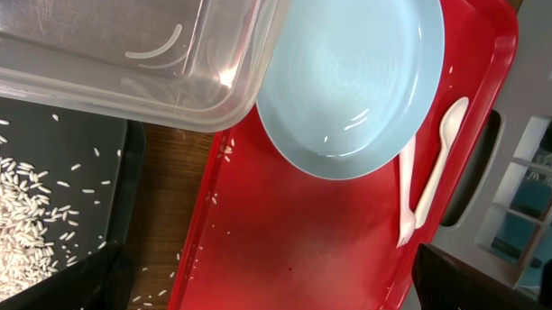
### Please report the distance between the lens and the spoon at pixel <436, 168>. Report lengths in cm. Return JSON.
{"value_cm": 32.9}

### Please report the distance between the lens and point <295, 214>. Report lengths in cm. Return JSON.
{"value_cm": 27.3}

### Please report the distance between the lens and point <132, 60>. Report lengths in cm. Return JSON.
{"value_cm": 18.1}

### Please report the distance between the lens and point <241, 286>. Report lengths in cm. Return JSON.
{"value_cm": 27.1}

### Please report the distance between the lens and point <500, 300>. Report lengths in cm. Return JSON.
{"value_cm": 6.0}

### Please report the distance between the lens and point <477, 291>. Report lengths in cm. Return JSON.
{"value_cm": 6.6}

